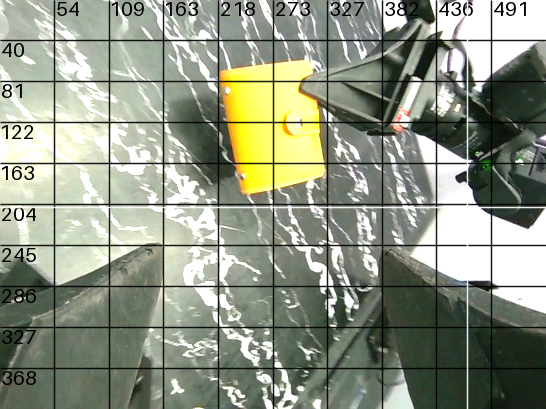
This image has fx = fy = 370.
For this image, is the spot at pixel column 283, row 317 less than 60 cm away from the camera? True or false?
True.
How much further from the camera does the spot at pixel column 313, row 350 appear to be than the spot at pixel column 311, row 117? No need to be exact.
13 cm.
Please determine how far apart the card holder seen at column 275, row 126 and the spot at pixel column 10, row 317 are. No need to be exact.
26 cm.
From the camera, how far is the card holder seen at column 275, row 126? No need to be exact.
31 cm.
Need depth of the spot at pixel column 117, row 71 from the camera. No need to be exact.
30 cm.
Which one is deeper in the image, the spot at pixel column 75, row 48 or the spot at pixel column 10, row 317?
The spot at pixel column 75, row 48.
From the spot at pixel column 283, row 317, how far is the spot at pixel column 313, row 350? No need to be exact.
7 cm.
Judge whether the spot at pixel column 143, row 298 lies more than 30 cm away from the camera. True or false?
False.
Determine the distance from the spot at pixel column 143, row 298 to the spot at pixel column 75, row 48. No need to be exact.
24 cm.
